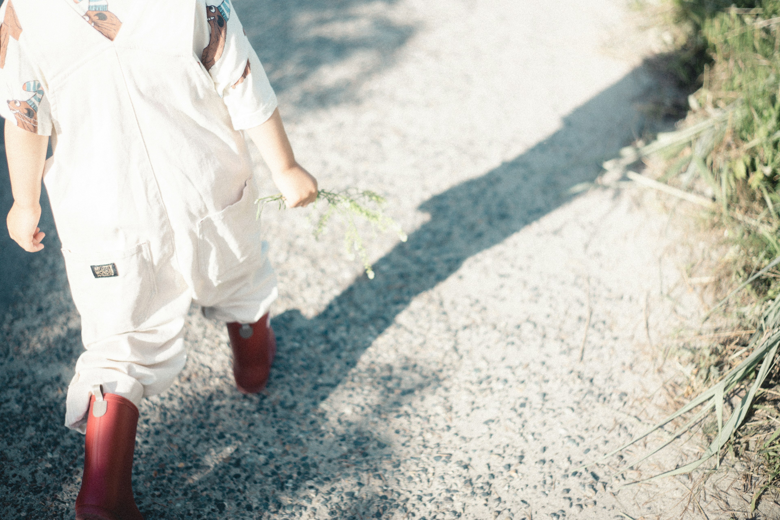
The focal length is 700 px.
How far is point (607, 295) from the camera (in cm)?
137.2
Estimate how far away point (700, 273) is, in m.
1.380
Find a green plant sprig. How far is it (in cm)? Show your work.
Position in the image: (349, 213)
Endpoints: (258, 199), (405, 235)
Size in the image = √((405 - 258)² + (235 - 199)²) = 151 px
Real size ≈ 22.4 cm
Depth = focal length · real size / size in the image = 700 · 22.4 / 151 = 103.8 cm
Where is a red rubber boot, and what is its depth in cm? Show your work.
Position in the image: (252, 353)
Endpoints: (250, 393), (253, 323)
Size in the image = √((253 - 250)² + (393 - 323)²) = 70 px
Real size ≈ 11.7 cm
Depth = focal length · real size / size in the image = 700 · 11.7 / 70 = 117.0 cm
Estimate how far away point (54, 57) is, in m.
0.789
